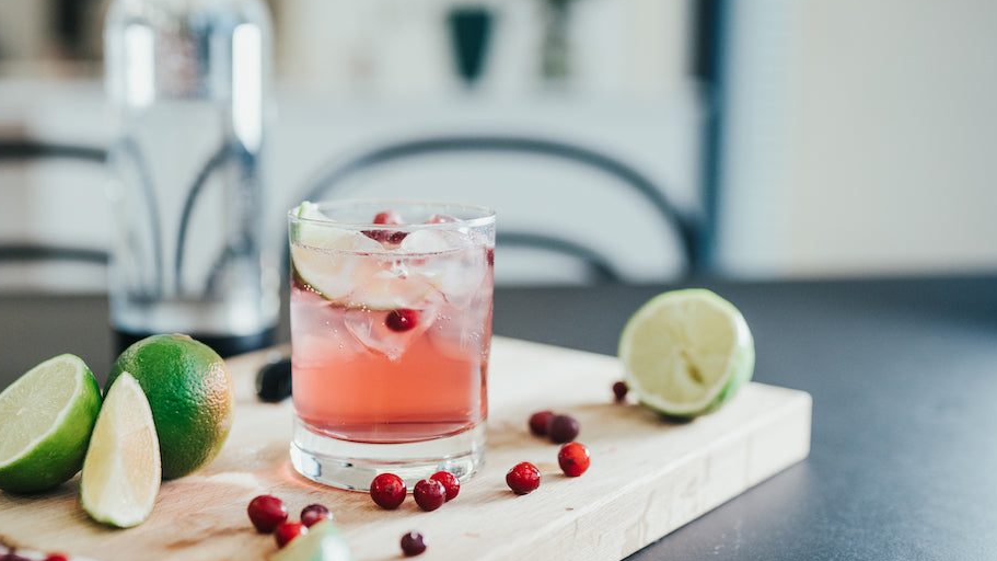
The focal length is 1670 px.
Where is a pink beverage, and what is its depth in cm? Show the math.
Pixel: (391, 338)
Endpoints: (367, 488), (396, 204)
Apparent size = √((396 − 367)² + (488 − 204)²) = 285 px
Real size ≈ 10.3 cm
Distance from the camera = focal length × real size / apparent size = 1670 × 10.3 / 285 = 60.4 cm
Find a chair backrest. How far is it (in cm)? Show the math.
Pixel: (535, 203)
Endpoints: (331, 167), (696, 242)
Apparent size = √((696 − 331)² + (242 − 167)²) = 373 px
Real size ≈ 38.7 cm
Distance from the camera = focal length × real size / apparent size = 1670 × 38.7 / 373 = 173.3 cm
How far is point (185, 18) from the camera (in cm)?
84.0
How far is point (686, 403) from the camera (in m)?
0.656
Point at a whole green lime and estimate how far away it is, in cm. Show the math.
Pixel: (182, 398)
Endpoints: (157, 335), (207, 464)
Apparent size = √((207 − 157)² + (464 − 335)²) = 138 px
Real size ≈ 4.9 cm
Distance from the camera = focal length × real size / apparent size = 1670 × 4.9 / 138 = 59.3 cm
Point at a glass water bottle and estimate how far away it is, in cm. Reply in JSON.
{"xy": [190, 141], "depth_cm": 81.8}
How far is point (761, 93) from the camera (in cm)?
208.3
